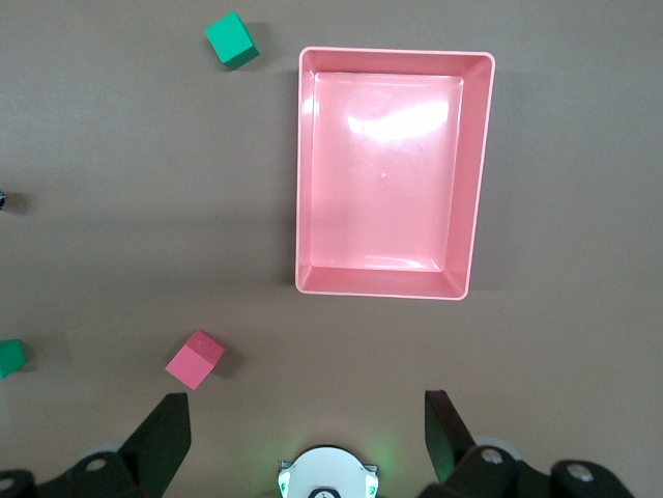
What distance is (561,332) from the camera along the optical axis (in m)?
0.67

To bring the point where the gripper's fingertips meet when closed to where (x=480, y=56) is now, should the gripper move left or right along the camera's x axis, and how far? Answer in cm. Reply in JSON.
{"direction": "right", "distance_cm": 19.1}

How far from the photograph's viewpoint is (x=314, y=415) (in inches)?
28.82

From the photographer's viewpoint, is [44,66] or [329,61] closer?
[329,61]

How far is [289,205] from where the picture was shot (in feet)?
2.09

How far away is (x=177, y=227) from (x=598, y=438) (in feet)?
2.71

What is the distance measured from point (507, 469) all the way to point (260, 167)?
57.9 centimetres

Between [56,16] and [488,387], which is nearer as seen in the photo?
[56,16]

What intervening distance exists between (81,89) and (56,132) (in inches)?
3.15

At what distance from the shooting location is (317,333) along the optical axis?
0.69m

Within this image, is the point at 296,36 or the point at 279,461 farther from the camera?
the point at 279,461

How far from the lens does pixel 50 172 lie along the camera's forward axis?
64.1 centimetres

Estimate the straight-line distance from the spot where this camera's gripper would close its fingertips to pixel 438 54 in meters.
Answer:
0.47

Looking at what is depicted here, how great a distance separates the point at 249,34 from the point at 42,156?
38.3 cm

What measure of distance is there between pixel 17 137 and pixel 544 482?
2.633 feet

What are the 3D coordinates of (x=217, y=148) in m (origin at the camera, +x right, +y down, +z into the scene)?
(-0.181, -0.158, 0.620)

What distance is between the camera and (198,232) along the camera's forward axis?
2.150 feet

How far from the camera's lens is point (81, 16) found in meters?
0.58

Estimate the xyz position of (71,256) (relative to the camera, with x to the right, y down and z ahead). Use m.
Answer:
(-0.445, 0.010, 0.675)

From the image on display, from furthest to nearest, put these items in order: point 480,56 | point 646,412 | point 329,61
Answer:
point 646,412 > point 329,61 > point 480,56

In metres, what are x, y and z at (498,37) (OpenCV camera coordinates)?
(0.234, -0.302, 0.564)

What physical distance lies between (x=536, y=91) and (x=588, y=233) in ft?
0.78

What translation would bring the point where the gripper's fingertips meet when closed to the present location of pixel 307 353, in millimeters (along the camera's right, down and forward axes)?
(-36, 119, 537)

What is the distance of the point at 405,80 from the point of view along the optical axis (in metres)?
0.58

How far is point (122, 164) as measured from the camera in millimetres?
633

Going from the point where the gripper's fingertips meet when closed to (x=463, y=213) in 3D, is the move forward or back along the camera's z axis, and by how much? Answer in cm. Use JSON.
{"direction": "forward", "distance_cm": 41.6}

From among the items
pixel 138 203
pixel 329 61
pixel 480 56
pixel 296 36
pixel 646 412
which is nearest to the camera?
pixel 480 56
